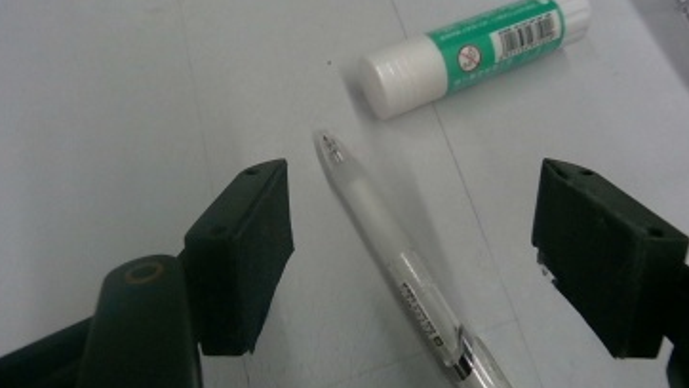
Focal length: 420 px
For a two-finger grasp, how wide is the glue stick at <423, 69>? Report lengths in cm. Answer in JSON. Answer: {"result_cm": 2.3}
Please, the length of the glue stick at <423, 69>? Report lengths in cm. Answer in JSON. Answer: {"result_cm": 9.9}
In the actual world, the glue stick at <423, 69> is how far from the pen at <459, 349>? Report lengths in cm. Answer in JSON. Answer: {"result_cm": 9.7}
